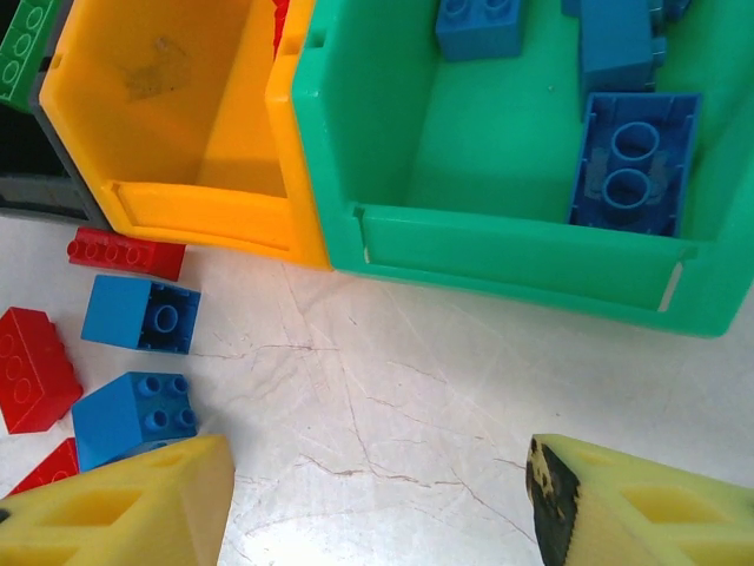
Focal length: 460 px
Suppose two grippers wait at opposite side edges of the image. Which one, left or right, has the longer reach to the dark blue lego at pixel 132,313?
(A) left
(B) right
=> (B)
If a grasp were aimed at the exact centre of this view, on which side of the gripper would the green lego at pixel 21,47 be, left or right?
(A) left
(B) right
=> (A)
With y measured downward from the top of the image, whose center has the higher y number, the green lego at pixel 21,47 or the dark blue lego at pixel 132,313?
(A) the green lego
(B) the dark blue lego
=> (B)
